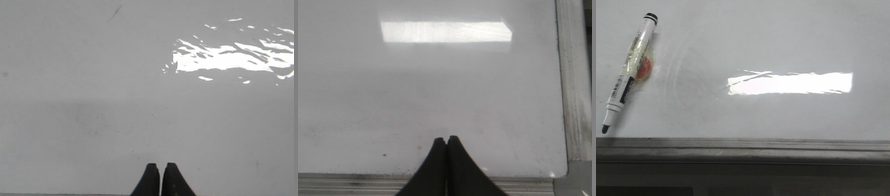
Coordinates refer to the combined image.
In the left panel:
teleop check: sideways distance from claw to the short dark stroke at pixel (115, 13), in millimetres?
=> left 34 mm
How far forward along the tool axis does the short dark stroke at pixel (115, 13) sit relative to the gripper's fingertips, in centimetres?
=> ~10.9 cm
